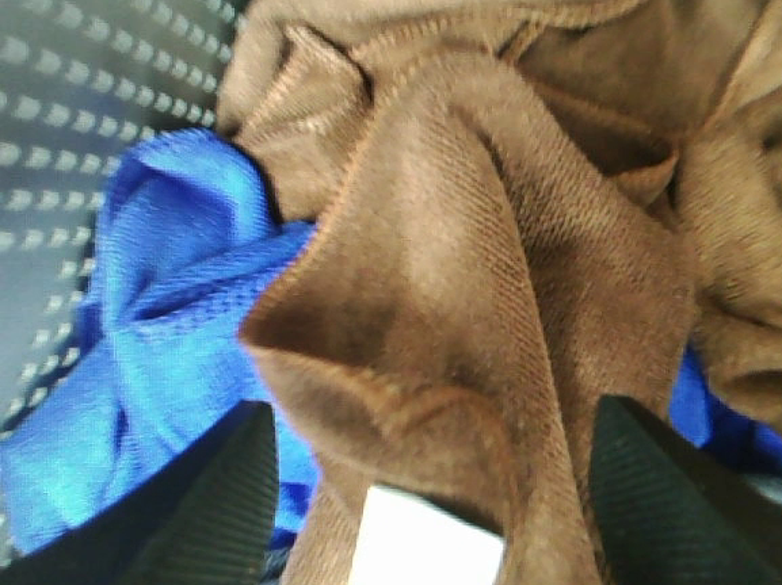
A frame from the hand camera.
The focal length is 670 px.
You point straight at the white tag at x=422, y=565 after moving 0 centimeters to the left and 3 centimeters down.
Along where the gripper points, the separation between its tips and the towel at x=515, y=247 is 4 centimeters.
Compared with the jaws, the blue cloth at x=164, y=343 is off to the left.
